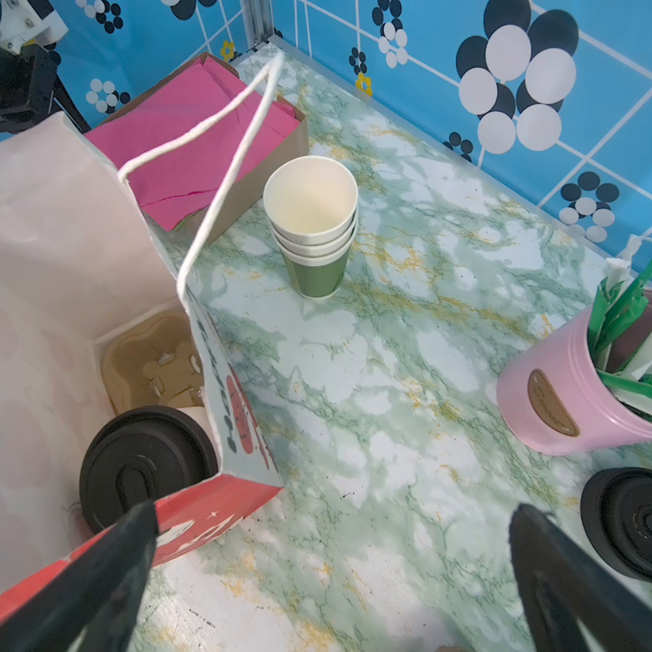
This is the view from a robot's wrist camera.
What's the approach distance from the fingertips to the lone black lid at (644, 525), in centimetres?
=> Around 15.2 centimetres to go.
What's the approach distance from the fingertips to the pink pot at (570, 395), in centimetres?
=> Around 17.0 centimetres to go.
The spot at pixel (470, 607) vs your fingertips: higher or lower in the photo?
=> In the photo, the spot at pixel (470, 607) appears lower than the fingertips.
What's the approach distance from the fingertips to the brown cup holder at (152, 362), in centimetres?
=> Around 28.4 centimetres to go.
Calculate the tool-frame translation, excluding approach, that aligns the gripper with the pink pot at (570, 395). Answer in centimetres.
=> You'd move 19.3 centimetres to the right and 9.0 centimetres down.
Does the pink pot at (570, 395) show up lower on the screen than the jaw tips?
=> No.
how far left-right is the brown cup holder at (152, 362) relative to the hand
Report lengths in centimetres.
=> Estimate: 19.4 centimetres to the left.
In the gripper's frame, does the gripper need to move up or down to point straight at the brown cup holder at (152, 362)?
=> Move the gripper down.
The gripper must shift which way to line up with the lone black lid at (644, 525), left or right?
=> Right, judging by the image.
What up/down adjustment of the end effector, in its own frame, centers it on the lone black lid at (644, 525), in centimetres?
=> It's 20.9 centimetres down.
